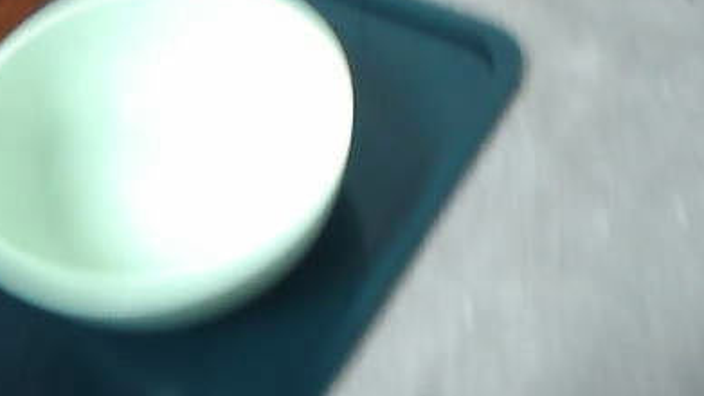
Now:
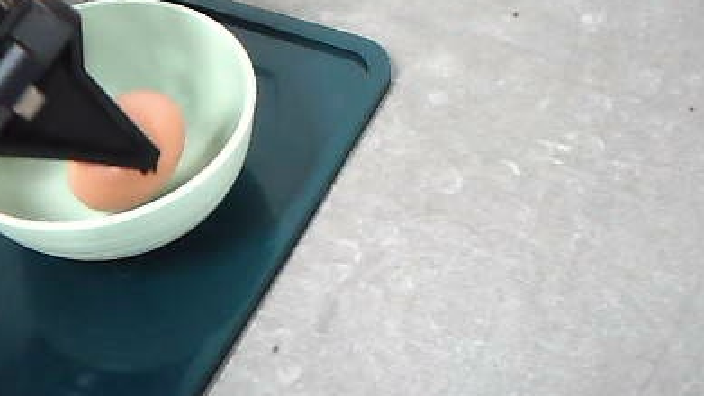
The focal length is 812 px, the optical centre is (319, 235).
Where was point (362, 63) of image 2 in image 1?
[485, 55]
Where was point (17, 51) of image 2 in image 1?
moved
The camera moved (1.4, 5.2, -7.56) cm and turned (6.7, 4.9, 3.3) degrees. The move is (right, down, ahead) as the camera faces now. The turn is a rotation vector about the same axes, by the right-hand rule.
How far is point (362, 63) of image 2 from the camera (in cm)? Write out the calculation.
In image 1: (485, 55)
Lens distortion: small
Corrected for the turn = (485, 55) rotated by (-6.7, -4.9, -3.3) degrees = (404, 147)
Parallax in y = 147 - 63 = 84 px
Pixels from centre = 147 - 235 = -88 px
Depth = (focal length × move down - pixels from centre × move ahead) / parallax = (812 × 5.2 - (-88) × (-7.56)) / 84 = (4222.4 - 665.28) / 84 = 3557.12 / 84 = 42.3 cm
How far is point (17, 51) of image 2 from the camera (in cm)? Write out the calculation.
In image 1: it moved, so can't triangulate
Depth by eye ≈ 27.1 cm
